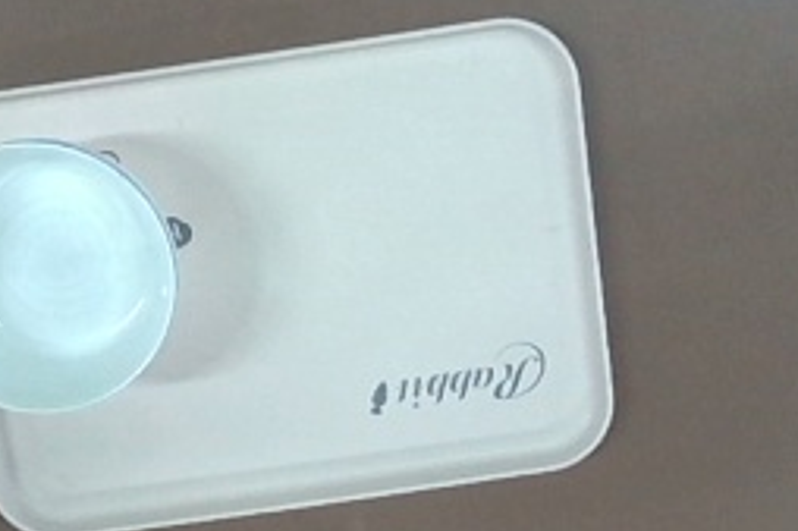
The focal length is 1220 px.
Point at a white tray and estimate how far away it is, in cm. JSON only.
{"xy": [388, 312], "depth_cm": 58.7}
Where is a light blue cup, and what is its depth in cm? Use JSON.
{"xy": [32, 249], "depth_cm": 56.0}
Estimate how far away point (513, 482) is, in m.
0.605
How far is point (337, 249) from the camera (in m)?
0.581
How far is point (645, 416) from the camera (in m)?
0.601
